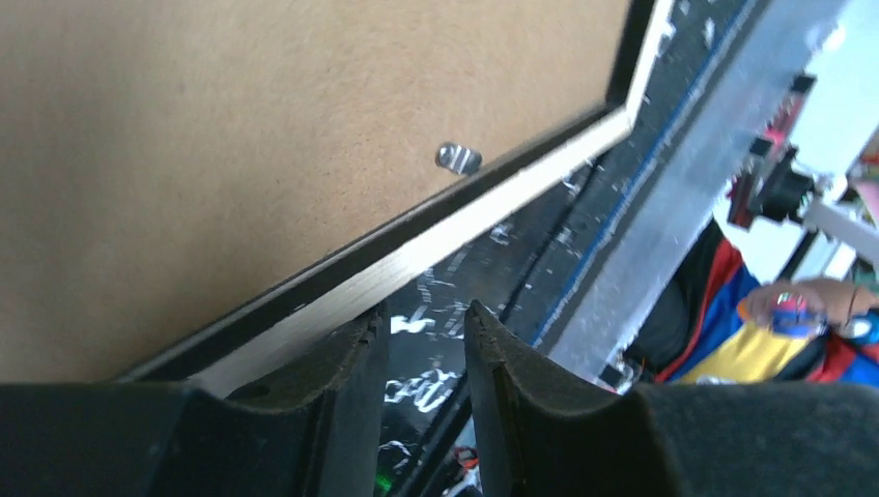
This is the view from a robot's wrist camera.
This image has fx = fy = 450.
Prompt: I need to center on the brown backing board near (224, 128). Shift left or right?
Response: left

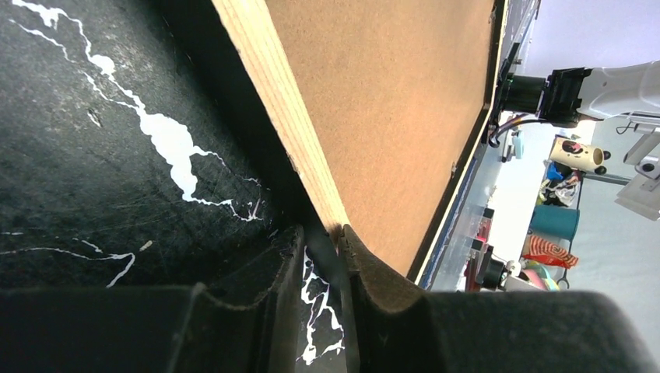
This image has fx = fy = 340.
Prompt: I need to center on the brown backing board near (388, 67). Shift left or right?
Response: right

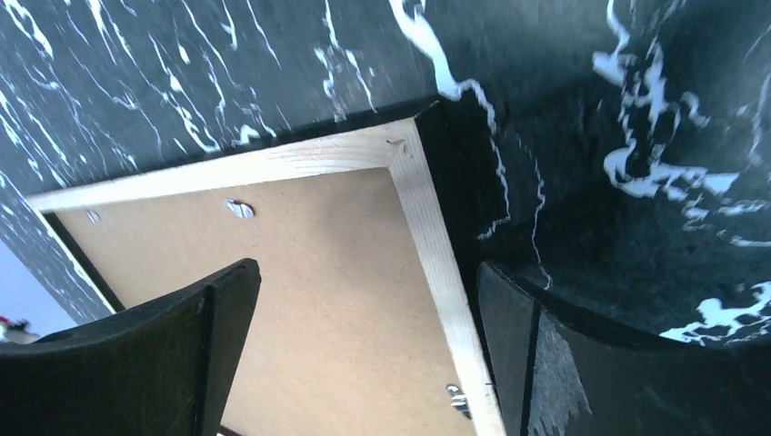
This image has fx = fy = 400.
Prompt: I need to center on the brown backing board near (346, 370). Shift left or right?
Response: left

